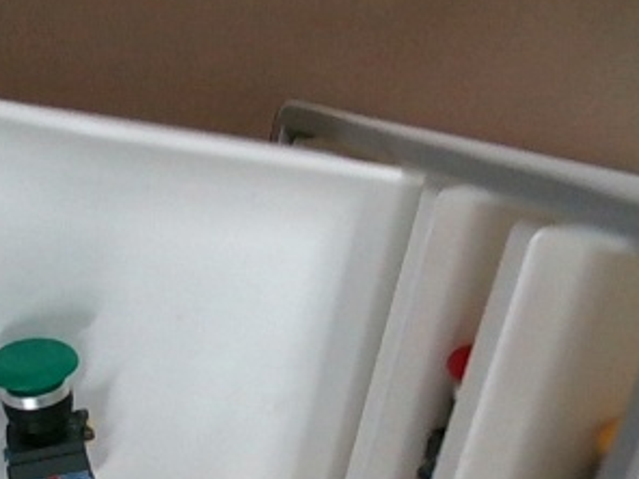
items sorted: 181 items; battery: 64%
Please estimate how far the spot @ <206, 264> lies from the surface at <476, 290>.
As the crow flies, the spot @ <206, 264> to the surface at <476, 290> is 11.5 cm.
Looking at this photo, what's the depth of the spot @ <206, 264>?
Seen from the camera, the spot @ <206, 264> lies at a depth of 35.5 cm.
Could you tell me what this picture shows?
Pale plastic compartments sit beside a grey rim against a brown background, with a green-topped push button at the lower left and small red and orange items further right.
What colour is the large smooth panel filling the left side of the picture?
White
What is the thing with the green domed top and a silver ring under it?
It looks like a push button of the kind used on control panels.
How far into the scene is the surface at <402, 277>, counting from the camera?
The camera is separated from the surface at <402, 277> by 32.1 cm.
Guess how far the surface at <476, 290> is from the lens.
The camera is separated from the surface at <476, 290> by 30.7 cm.
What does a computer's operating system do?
It manages the computer's hardware and lets other programs run on it.
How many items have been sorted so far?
181 items
